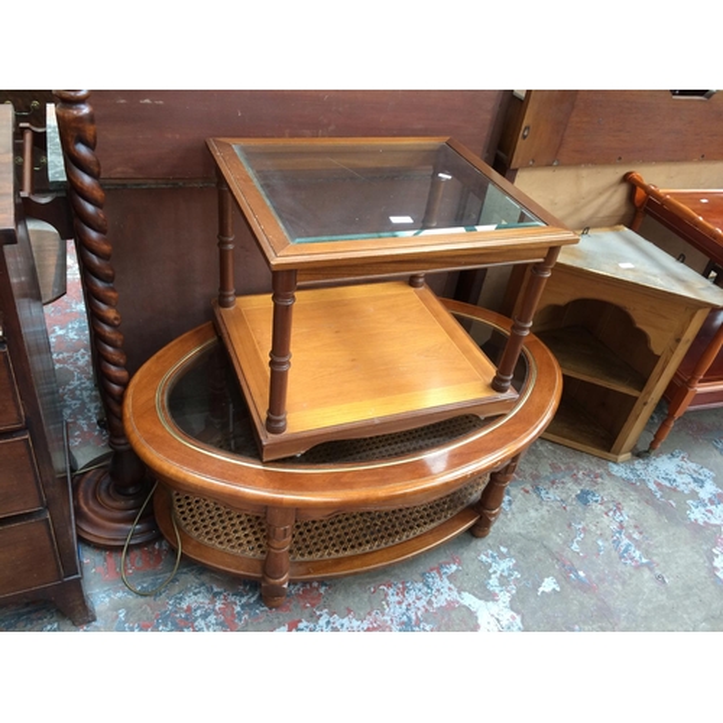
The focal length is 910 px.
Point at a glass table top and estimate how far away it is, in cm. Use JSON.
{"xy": [378, 191], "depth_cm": 180.5}
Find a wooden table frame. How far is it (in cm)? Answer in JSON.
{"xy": [331, 482], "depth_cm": 176.1}
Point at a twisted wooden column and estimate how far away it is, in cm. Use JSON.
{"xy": [97, 274], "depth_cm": 173.4}
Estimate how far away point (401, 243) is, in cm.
160.1
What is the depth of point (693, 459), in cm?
253.6
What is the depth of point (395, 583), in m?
2.077
